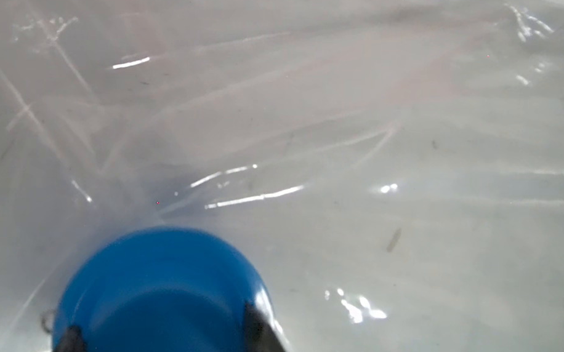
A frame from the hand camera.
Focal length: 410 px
Relative to the camera, is pixel 425,242 farther off than pixel 169,339?
[A] No [B] Yes
Answer: B
Compute the depth of pixel 108,36 in camera coordinates.
[A] 0.05 m [B] 0.11 m
Answer: B
Which one's nearer, the blue valve cap at 162,275 or pixel 445,96?
[A] pixel 445,96 [B] the blue valve cap at 162,275
Answer: B
